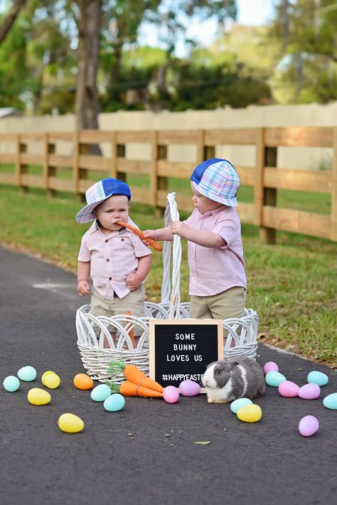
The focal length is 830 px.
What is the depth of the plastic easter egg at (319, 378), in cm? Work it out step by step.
Endpoints: (307, 375), (328, 382)
Physical span ≈ 12.1 cm
Span in the image = sqrt((328 - 307)^2 + (382 - 375)^2) = 22 px
Distance from the camera = focal length * physical span / span in the image = 830 * 12.1 / 22 = 456.5 cm
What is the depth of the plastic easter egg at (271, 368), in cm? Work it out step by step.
Endpoints: (263, 370), (278, 366)
Physical span ≈ 8.8 cm
Span in the image = sqrt((278 - 263)^2 + (370 - 366)^2) = 16 px
Distance from the camera = focal length * physical span / span in the image = 830 * 8.8 / 16 = 456.5 cm
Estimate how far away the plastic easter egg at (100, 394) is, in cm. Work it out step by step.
Endpoints: (90, 393), (111, 393)
Physical span ≈ 10.5 cm
Span in the image = 111 - 90 = 21 px
Distance from the camera = focal length * physical span / span in the image = 830 * 10.5 / 21 = 415.0 cm
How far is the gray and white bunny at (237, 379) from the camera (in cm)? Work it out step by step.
Endpoints: (201, 380), (265, 380)
Physical span ≈ 31.8 cm
Span in the image = 265 - 201 = 64 px
Distance from the camera = focal length * physical span / span in the image = 830 * 31.8 / 64 = 412.4 cm
